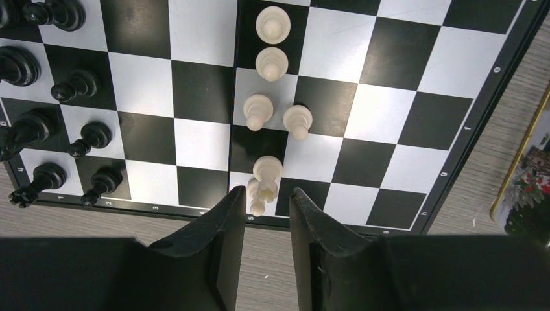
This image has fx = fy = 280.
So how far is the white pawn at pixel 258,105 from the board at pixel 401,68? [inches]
Roughly 3 inches
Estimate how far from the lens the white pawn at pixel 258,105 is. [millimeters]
Roughly 145 millimeters
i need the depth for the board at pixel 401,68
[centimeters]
Roughly 14 centimeters
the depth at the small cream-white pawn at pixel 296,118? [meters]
Roughly 0.15 meters
